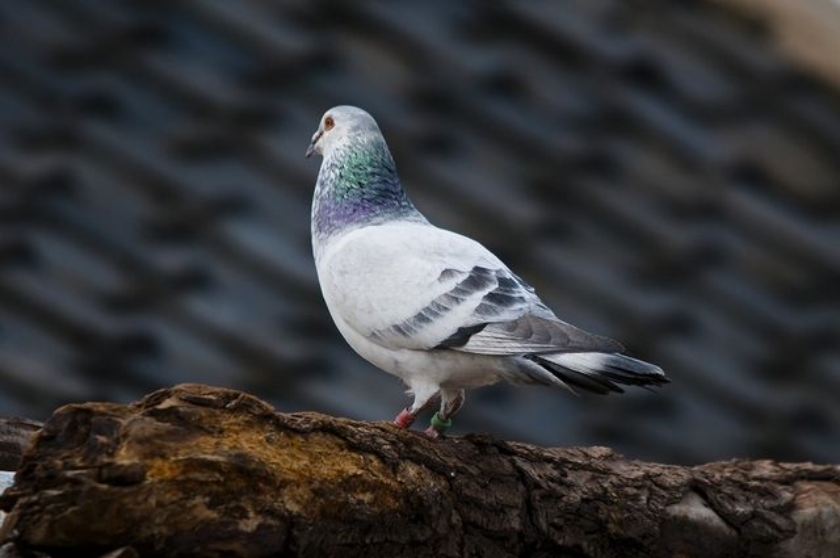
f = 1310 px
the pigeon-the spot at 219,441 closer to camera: the spot at 219,441
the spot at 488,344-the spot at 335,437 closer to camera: the spot at 335,437
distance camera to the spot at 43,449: 27.5 inches
